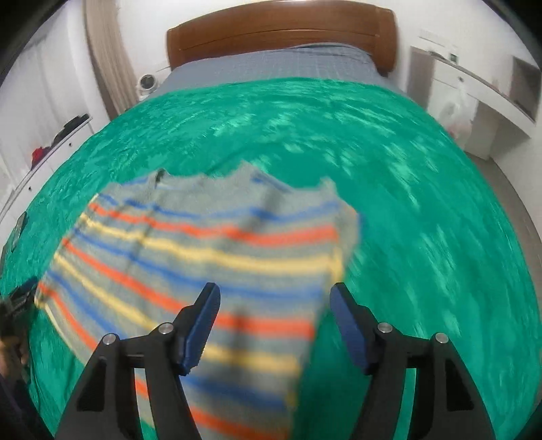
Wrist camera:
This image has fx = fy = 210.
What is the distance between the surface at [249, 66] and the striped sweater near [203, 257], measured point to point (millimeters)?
approx. 1279 millimeters
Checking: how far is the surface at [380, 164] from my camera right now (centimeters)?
approx. 26.2 centimeters
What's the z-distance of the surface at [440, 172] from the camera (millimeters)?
approx. 233 millimeters
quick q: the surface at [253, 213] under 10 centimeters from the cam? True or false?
false
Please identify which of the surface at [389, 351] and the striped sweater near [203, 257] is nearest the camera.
the surface at [389, 351]
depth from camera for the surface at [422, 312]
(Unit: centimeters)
approx. 13.8 centimeters
